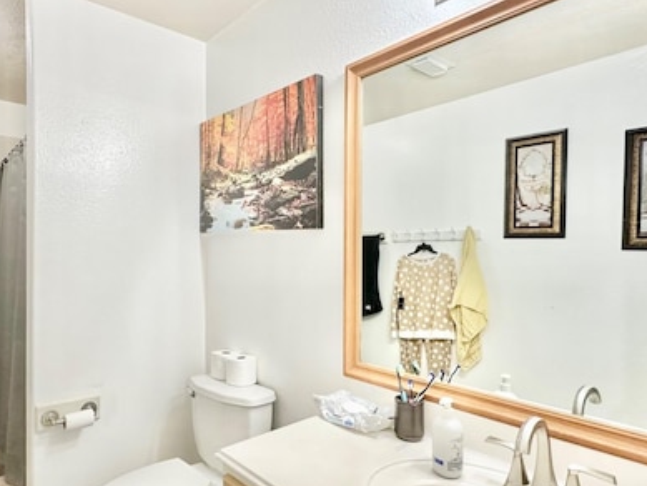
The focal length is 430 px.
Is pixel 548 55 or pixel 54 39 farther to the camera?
pixel 54 39

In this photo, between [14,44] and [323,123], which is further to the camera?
[14,44]

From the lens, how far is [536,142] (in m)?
1.15

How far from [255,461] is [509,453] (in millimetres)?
623

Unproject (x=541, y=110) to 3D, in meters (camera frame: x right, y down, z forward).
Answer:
(0.50, -0.31, 1.15)

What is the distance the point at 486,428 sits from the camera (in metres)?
1.15

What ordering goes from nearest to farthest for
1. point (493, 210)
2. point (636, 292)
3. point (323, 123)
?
point (636, 292), point (493, 210), point (323, 123)

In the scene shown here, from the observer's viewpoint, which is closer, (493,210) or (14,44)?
(493,210)

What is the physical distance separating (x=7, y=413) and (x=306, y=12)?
2151 millimetres

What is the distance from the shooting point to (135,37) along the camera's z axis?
1.82m

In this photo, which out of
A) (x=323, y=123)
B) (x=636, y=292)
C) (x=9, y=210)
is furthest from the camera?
(x=9, y=210)

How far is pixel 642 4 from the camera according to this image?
1.02 m

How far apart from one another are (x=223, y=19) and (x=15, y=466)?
217cm

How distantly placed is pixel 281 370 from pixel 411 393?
0.56 meters

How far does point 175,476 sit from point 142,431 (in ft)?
1.26

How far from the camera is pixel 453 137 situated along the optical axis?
4.23 feet

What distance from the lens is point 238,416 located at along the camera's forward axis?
63.4 inches

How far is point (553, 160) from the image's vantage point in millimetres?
1121

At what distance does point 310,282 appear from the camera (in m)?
1.58

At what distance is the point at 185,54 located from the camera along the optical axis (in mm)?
2006

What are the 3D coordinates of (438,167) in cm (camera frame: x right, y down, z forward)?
(31, -21, 131)

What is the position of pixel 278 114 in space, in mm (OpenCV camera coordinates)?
(-189, -491, 1658)

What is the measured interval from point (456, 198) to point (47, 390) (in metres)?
1.59
